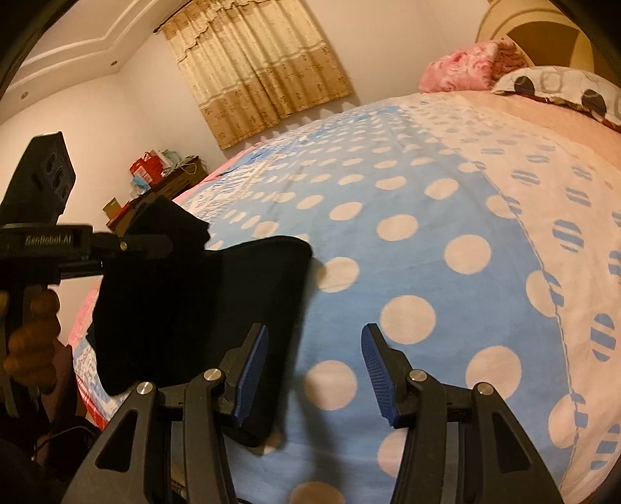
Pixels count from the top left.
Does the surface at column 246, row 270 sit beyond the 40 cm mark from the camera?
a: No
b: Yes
a
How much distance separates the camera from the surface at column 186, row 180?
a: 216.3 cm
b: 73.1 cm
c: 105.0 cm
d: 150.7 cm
a
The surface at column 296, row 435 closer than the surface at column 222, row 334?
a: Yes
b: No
a
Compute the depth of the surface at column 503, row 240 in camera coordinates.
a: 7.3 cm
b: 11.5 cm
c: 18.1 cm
b
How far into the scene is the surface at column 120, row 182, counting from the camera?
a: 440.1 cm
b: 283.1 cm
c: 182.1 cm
c
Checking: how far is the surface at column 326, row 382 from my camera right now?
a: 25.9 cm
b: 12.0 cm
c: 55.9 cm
b
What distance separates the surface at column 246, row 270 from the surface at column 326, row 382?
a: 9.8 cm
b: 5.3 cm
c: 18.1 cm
a
